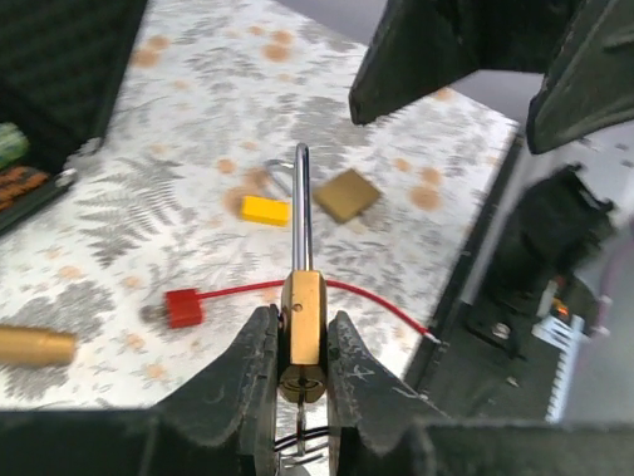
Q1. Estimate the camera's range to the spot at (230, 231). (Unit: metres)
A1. 0.572 m

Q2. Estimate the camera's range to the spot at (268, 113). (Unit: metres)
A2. 0.694 m

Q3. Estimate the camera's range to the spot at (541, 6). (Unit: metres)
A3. 0.210 m

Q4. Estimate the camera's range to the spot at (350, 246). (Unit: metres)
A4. 0.594 m

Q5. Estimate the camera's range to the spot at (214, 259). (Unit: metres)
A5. 0.547 m

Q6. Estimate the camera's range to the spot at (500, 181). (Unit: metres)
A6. 0.709 m

